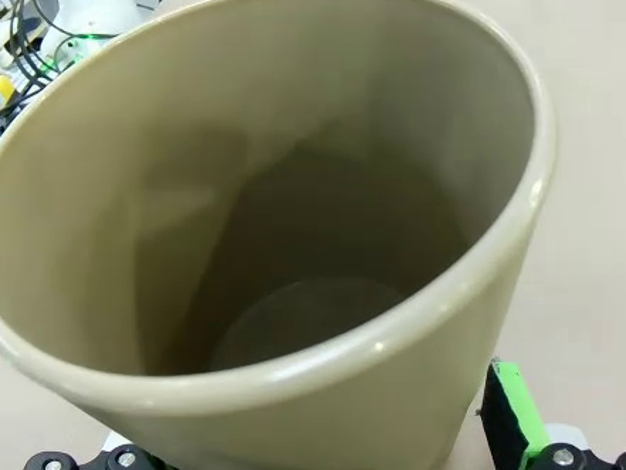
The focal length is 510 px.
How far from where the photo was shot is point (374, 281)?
0.16 metres

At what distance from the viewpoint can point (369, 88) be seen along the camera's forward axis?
0.11 meters

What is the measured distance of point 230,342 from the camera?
153mm

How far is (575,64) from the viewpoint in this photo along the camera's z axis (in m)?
0.32

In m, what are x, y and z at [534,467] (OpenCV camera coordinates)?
(0.042, 0.045, 0.086)

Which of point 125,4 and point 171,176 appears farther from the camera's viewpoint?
point 125,4

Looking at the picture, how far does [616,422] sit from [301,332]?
129 millimetres

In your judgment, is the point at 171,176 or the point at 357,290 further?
the point at 357,290

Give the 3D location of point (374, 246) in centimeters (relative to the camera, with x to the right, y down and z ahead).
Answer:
(1.8, 0.3, 14.9)

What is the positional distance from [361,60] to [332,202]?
4.3 centimetres

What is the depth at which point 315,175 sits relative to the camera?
5.29 inches

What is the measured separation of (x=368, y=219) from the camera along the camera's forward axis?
142 millimetres

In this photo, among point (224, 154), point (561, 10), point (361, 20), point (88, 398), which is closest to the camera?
point (88, 398)

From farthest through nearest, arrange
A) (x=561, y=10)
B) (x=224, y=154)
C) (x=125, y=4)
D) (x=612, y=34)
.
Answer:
(x=125, y=4)
(x=561, y=10)
(x=612, y=34)
(x=224, y=154)

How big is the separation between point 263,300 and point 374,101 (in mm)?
74

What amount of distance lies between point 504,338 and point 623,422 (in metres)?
0.06

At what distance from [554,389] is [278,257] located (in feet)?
0.40

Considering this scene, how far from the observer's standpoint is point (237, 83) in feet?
0.37

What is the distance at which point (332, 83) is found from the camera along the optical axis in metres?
0.12

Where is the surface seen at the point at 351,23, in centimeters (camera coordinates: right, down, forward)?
(0.8, -4.6, 10.5)

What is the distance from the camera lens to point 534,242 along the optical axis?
23.1cm

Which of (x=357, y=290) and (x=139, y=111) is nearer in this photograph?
(x=139, y=111)

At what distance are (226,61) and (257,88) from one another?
10 mm
